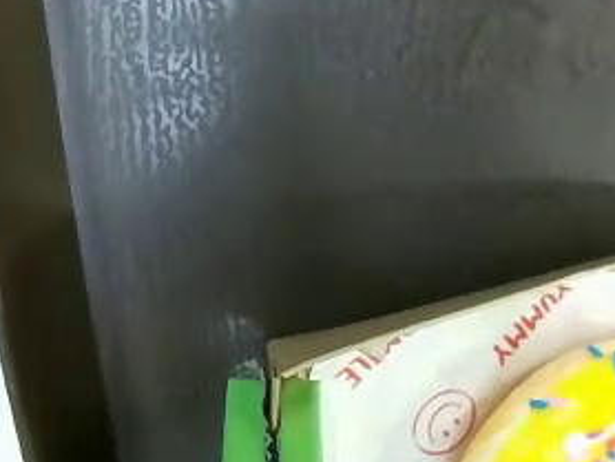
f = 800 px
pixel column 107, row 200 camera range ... 185 mm
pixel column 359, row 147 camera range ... 197 mm
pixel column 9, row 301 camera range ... 160 mm
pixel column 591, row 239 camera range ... 214 mm
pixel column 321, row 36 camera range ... 189 mm
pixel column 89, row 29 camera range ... 176 mm
